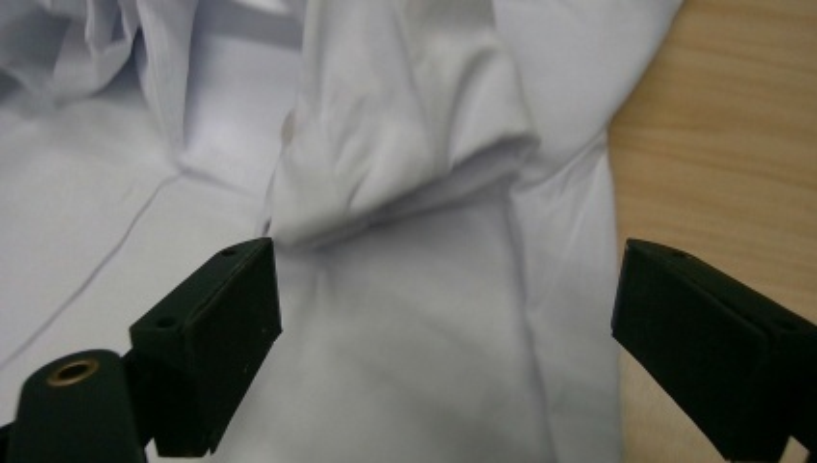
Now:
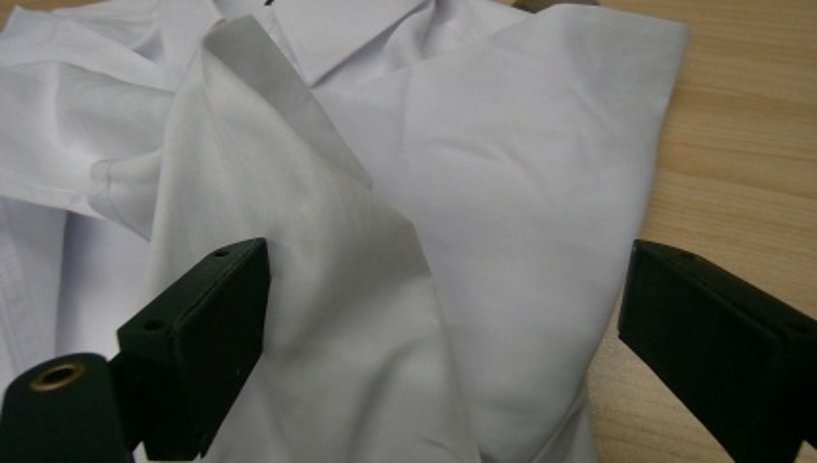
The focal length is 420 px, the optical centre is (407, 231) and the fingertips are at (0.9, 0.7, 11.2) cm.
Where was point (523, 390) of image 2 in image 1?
[560, 115]
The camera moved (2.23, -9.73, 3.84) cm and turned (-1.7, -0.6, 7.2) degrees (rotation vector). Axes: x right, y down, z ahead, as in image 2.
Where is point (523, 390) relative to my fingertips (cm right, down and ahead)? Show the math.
In image 1: (560, 115)
Lens distortion: small
Corrected for the turn = (560, 115) rotated by (1.7, 0.6, -7.2) degrees = (550, 82)
Shift in y = 82 − 390 = -308 px
Pixels from centre = 82 − 231 = -149 px
Depth = (focal length × move down − pixels from centre × move ahead) / shift = (420 × (-9.73) − (-149) × 3.84) / (-308) = (-4086.6 − (-572.16)) / (-308) = -3514.44 / (-308) = 11.4 cm
Right of the camera = (x − centre x) × depth / focal length = (523 − 407) × 11.4 / 420 = 3.1 cm
Down from the camera = (y − centre y) × depth / focal length = (390 − 231) × 11.4 / 420 = 4.3 cm
From the fingertips = (right, down, depth) − fingertips = (3.1, 4.3, 11.4) − (0.9, 0.7, 11.2) = (2.2, 3.6, 0.2) cm
Between the fingers? no
